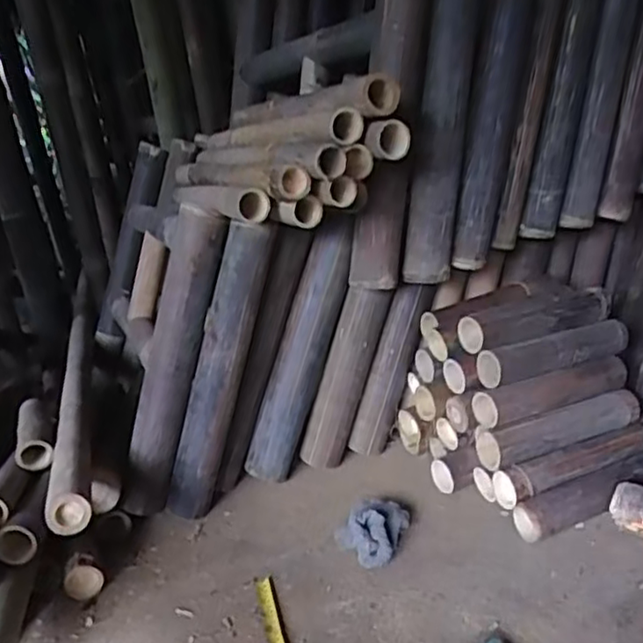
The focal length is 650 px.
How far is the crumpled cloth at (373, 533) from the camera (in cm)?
95.4
